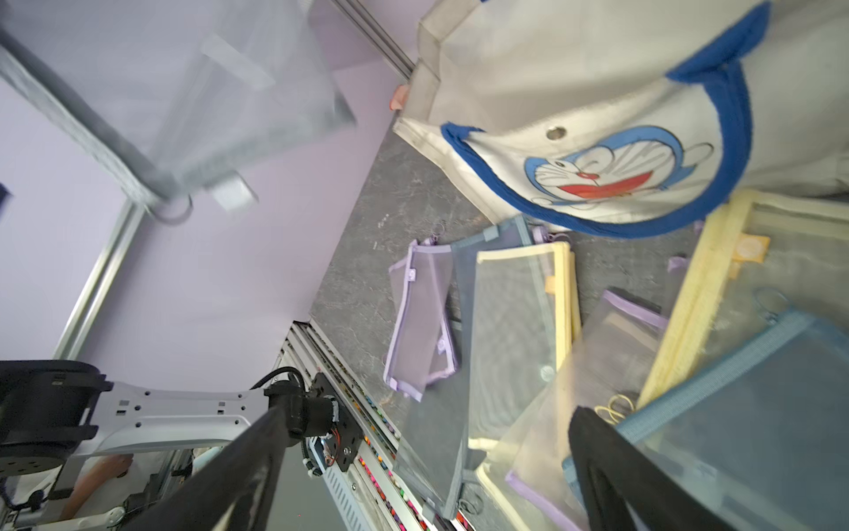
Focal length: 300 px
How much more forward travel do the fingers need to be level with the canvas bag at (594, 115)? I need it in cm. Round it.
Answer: 13 centimetres in the pointing direction.
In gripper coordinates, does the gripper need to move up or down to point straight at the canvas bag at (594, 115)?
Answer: Go up.
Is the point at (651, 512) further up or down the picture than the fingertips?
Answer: In the picture, the point at (651, 512) appears further down.
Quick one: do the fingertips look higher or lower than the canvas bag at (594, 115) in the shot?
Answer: In the shot, the fingertips appear lower than the canvas bag at (594, 115).
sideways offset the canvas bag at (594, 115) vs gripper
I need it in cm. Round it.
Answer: Approximately 10 centimetres to the right.
